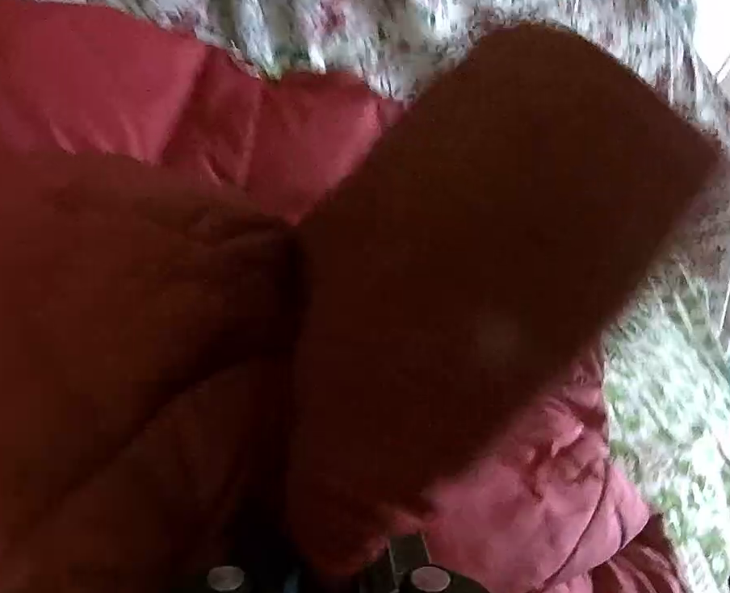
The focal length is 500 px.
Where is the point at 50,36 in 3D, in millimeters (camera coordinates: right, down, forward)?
(-144, -129, 178)

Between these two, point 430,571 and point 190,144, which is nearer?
point 430,571

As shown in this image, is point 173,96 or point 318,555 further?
point 173,96

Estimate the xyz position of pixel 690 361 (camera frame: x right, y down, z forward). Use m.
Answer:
(0.389, 0.064, 0.499)

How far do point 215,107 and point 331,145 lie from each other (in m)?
0.065

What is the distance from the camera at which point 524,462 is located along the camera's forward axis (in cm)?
19.0

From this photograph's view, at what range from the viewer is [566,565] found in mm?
166

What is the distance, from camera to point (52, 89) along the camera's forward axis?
176mm

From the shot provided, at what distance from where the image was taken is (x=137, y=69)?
209mm

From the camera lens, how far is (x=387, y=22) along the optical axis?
0.352 m

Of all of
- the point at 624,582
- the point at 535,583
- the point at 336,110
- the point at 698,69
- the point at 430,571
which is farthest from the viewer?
the point at 698,69

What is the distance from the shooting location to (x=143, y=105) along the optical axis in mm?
211

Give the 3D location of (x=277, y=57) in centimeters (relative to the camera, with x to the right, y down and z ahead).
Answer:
(-6.3, -18.3, 34.4)

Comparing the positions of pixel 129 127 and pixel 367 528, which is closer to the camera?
pixel 367 528

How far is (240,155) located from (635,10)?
54.2 centimetres

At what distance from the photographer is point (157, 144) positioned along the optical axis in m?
0.216

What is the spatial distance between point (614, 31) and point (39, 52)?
56.5 centimetres

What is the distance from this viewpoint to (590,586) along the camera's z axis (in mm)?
181

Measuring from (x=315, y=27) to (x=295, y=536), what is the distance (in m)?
0.352

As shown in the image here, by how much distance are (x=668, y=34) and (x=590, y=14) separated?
7.41 inches

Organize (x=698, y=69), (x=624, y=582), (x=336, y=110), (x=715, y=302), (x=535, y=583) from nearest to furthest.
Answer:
(x=535, y=583), (x=624, y=582), (x=336, y=110), (x=698, y=69), (x=715, y=302)

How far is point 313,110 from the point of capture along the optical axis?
0.852 feet

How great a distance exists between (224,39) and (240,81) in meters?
0.101
